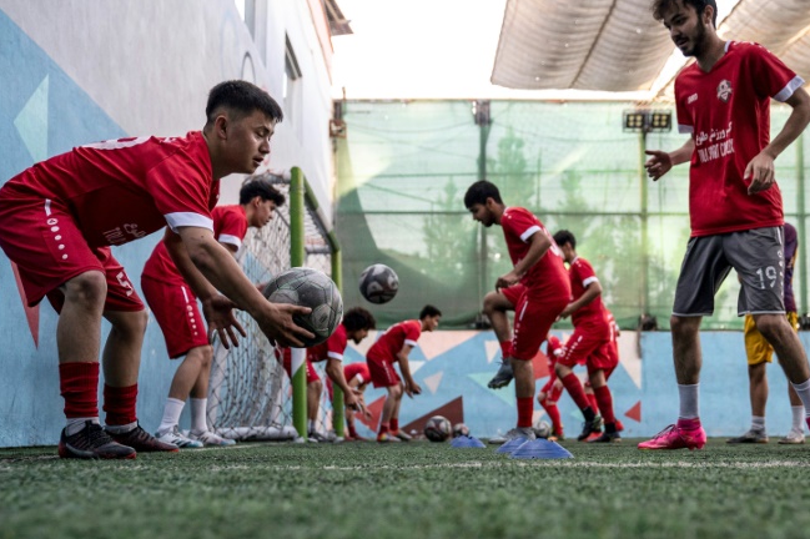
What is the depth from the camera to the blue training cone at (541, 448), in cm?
274.6
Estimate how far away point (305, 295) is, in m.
2.73
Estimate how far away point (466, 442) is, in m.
4.46
